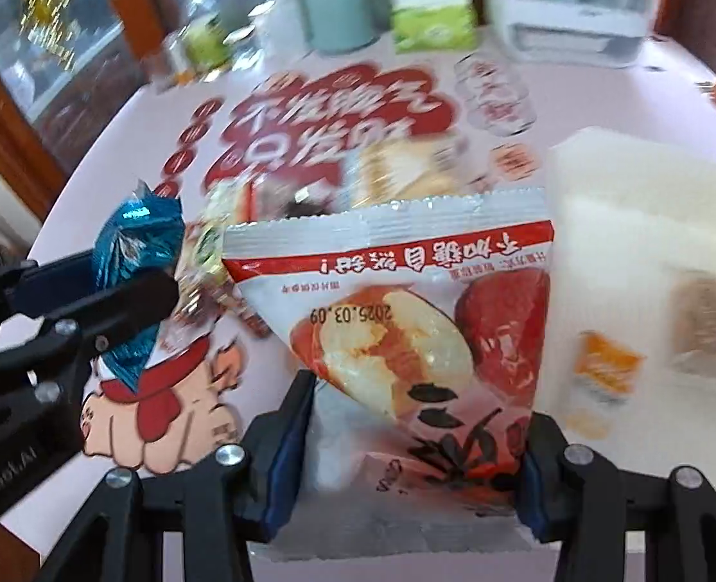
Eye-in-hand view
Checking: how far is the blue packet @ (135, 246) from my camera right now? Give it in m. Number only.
0.111
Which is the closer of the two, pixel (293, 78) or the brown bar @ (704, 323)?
brown bar @ (704, 323)
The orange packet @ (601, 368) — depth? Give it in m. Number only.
0.243
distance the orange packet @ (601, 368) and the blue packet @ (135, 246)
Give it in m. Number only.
0.290
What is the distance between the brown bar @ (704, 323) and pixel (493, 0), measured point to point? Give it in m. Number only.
0.549
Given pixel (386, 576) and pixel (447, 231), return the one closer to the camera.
pixel (447, 231)
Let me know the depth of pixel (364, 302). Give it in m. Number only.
0.092
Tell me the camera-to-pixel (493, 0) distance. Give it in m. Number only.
0.464
